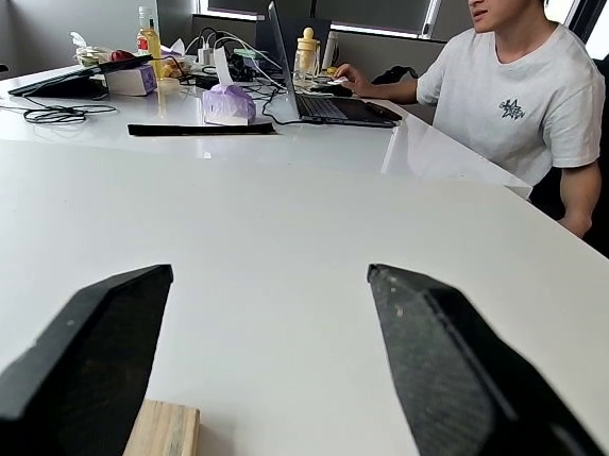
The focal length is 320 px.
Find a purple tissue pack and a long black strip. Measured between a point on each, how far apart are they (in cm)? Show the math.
Purple tissue pack: at (227, 104), depth ≈ 63.3 cm
Long black strip: at (201, 129), depth ≈ 59.6 cm
Gap in the image plane ≈ 7.6 cm
Depth gap = 63.3 − 59.6 = 3.7 cm
Distance = √(gap in the image plane² + depth gap²) = √(7.6² + 3.7²) = 8.5 cm
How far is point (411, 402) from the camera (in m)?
0.07
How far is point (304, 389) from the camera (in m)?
0.18
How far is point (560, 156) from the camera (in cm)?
73.0
